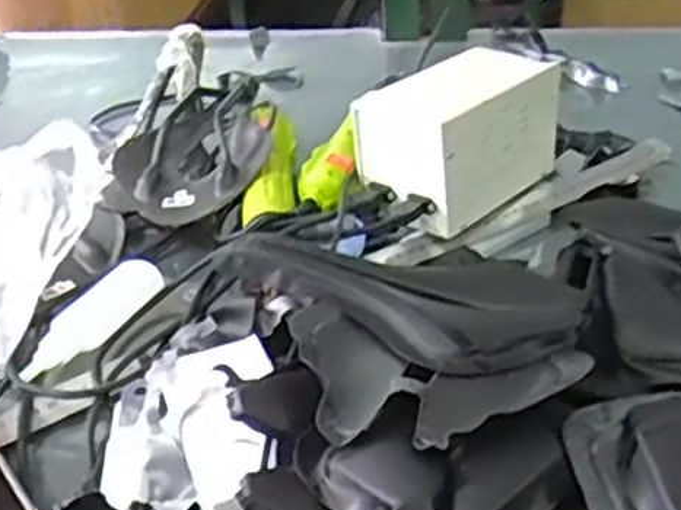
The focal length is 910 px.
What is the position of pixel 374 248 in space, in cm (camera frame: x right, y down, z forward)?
(2.6, -0.5, 71.9)

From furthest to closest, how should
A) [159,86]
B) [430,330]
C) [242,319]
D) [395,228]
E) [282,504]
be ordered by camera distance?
1. [159,86]
2. [395,228]
3. [242,319]
4. [430,330]
5. [282,504]

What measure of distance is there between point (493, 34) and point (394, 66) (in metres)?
0.131

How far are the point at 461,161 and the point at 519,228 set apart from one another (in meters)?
0.088

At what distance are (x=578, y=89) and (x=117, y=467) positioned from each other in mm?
624

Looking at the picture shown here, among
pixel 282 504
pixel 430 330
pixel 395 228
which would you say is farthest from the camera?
pixel 395 228

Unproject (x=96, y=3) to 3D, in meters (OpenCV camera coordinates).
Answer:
(-0.497, -0.514, 1.894)

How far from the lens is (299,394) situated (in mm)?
512

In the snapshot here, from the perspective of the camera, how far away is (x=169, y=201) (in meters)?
0.731

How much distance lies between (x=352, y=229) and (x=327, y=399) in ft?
0.672

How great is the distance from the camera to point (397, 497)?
16.61 inches

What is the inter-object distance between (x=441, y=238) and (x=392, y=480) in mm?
276

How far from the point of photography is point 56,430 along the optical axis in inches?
23.26

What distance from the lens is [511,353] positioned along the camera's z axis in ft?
1.721

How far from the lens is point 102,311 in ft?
2.126

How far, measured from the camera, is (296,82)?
38.09 inches

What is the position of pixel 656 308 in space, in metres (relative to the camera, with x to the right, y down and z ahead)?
(0.205, 0.035, 0.583)

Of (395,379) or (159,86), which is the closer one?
(395,379)

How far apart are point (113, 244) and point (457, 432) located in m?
0.368

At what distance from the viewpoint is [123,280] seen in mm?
661

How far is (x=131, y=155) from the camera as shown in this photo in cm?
75.8

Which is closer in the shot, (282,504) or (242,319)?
(282,504)

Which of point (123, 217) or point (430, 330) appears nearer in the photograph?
point (430, 330)
